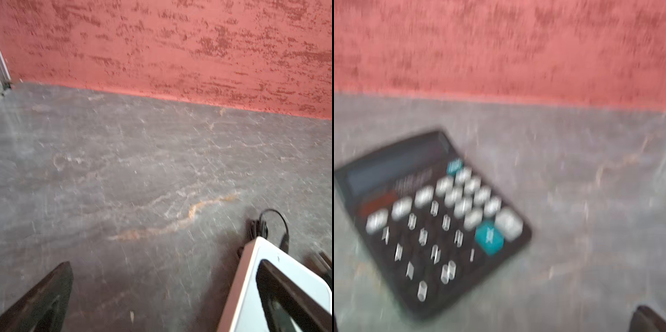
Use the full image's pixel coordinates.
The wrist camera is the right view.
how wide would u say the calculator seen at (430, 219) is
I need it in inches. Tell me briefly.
Maybe 4.6 inches.
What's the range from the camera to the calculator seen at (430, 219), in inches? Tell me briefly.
About 9.7 inches from the camera.
